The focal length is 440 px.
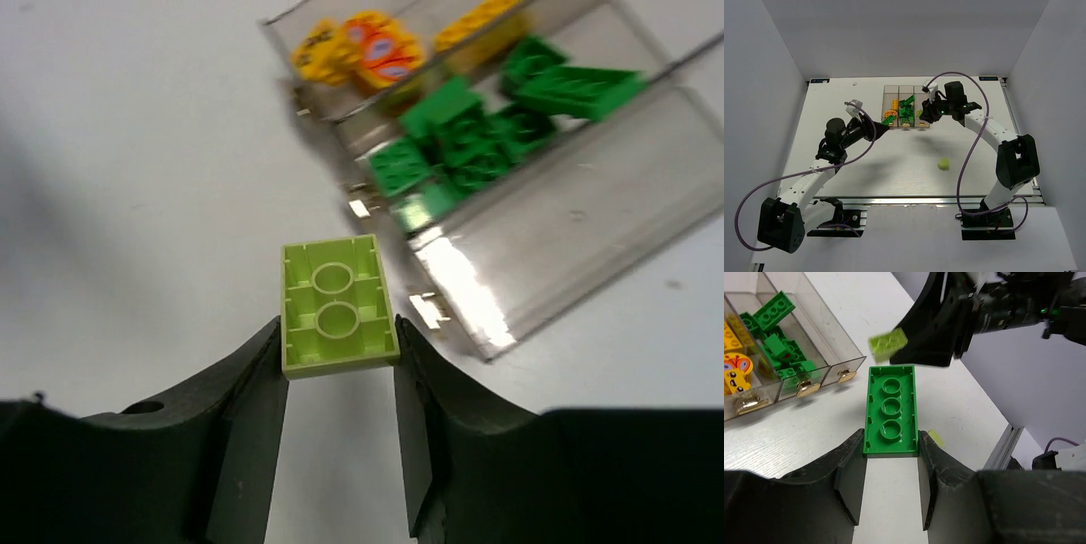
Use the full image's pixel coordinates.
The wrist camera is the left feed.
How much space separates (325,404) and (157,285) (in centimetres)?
14.8

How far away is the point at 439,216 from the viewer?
0.242 meters

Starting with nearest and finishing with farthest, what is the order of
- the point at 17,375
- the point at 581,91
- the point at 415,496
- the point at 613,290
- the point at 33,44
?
the point at 415,496 < the point at 581,91 < the point at 613,290 < the point at 17,375 < the point at 33,44

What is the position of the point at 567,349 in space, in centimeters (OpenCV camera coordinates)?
(13.3, 4.6, 28.7)

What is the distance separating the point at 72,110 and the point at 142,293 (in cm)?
16.0

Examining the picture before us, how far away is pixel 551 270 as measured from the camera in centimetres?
29.4

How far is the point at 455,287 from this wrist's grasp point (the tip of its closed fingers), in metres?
0.164

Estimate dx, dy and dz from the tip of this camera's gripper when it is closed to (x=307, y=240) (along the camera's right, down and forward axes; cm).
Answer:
(-3.3, -4.4, 16.3)

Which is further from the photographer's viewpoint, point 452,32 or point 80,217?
point 80,217

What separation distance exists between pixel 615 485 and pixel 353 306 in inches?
3.90

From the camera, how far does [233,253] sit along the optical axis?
1.037 feet

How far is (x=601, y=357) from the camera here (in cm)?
28.5

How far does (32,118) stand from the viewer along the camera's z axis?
0.345m

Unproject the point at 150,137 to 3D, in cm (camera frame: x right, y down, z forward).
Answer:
(-16.0, -10.7, 33.3)

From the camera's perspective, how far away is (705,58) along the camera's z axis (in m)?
0.286

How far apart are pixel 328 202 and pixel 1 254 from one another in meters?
0.254

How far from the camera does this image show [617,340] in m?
0.285

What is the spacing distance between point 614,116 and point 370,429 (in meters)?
0.269

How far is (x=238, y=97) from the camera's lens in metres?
0.330

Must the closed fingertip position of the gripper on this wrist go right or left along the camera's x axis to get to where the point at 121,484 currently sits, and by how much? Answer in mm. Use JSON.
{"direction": "left", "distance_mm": 20}

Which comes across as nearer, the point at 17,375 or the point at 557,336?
the point at 557,336

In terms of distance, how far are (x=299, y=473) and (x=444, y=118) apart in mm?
242

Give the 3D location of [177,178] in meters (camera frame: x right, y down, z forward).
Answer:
(-0.137, -0.074, 0.327)

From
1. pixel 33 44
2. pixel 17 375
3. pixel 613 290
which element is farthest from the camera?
pixel 33 44

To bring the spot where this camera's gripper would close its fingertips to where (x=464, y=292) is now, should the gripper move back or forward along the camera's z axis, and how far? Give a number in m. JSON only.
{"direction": "forward", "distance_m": 0.148}

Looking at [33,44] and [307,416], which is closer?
[307,416]

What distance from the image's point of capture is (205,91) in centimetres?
33.4
